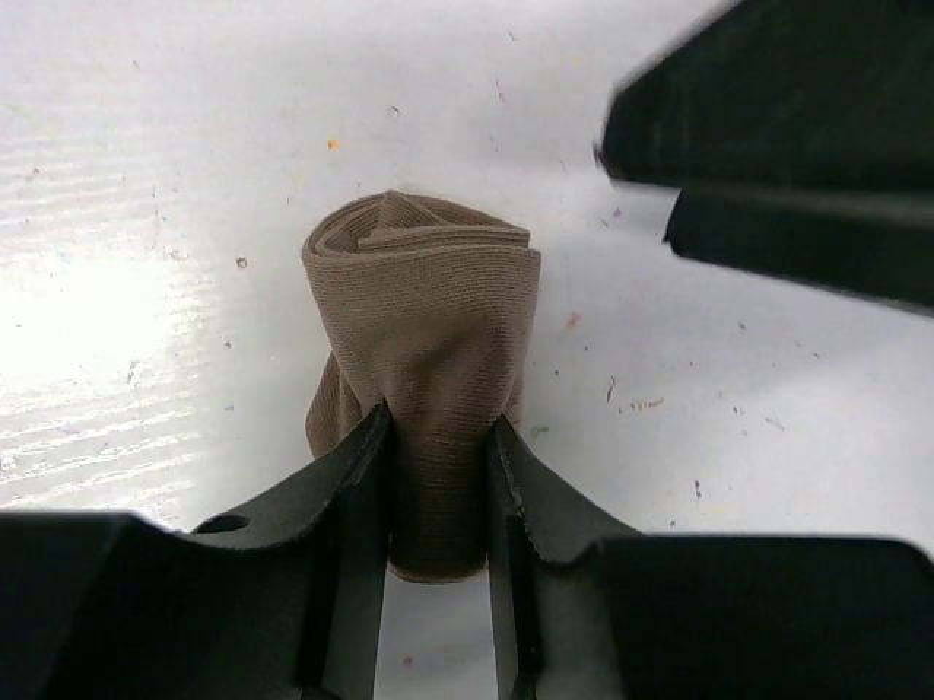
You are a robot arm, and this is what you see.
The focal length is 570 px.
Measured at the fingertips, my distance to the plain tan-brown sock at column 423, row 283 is 4.1 centimeters.
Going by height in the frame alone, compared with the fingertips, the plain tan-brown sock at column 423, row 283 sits higher.
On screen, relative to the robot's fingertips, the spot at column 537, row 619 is lower.
